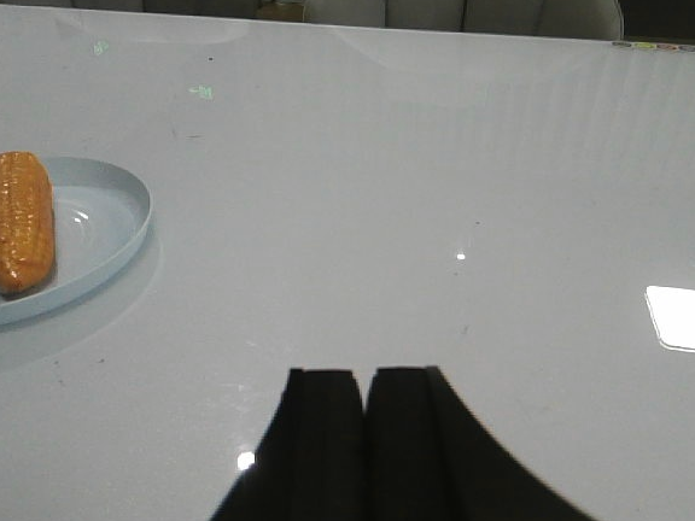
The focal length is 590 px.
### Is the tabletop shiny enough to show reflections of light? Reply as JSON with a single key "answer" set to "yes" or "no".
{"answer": "yes"}

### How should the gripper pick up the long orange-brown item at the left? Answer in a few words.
Gently, across its narrow width.

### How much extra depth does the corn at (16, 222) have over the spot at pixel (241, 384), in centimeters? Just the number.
5.2

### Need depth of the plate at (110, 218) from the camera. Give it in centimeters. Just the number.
43.5

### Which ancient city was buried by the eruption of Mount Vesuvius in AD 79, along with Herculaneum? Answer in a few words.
Pompeii

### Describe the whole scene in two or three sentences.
A glossy pale tabletop fills most of the view, with a light blue-grey plate holding an orange-brown, corn-like item at the left edge. A white rounded-corner shape is partly visible at the right edge, and bright spots of light reflect off the table. The dark gripper fingers reach in from the bottom, and what looks like grey upholstery is visible at the top.

